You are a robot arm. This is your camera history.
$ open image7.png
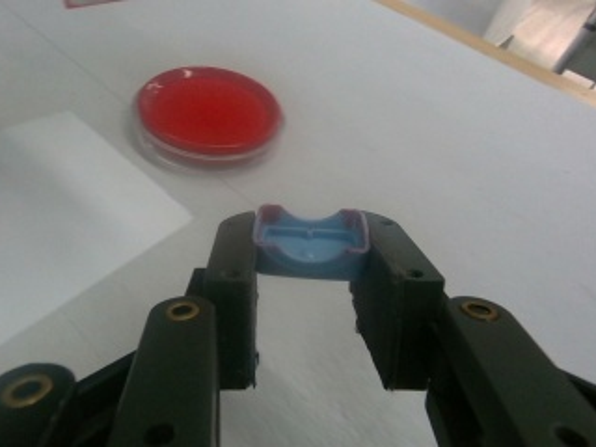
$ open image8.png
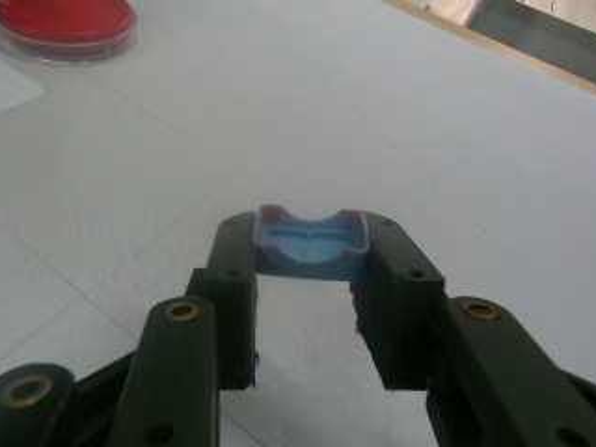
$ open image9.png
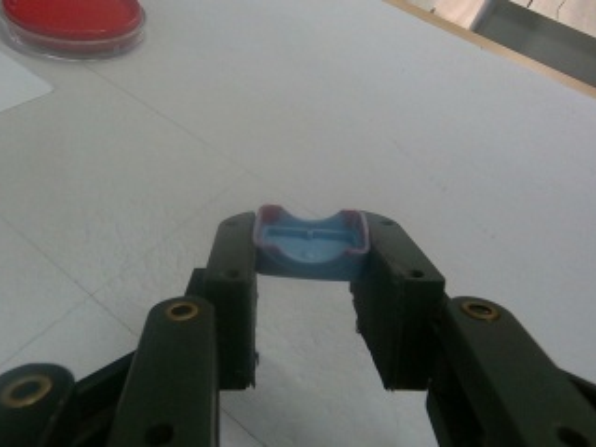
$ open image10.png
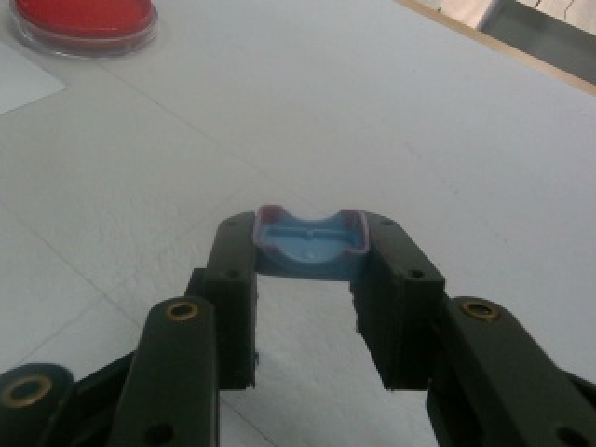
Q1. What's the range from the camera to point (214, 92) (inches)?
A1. 9.0

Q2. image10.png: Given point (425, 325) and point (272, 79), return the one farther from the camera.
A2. point (272, 79)

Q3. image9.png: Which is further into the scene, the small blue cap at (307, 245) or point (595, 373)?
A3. point (595, 373)

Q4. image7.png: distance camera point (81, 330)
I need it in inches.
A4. 5.3

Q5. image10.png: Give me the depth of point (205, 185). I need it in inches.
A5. 7.1

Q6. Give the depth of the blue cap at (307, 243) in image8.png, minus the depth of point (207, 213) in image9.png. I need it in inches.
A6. -3.6

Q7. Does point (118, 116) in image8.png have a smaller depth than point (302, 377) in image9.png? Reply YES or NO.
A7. NO

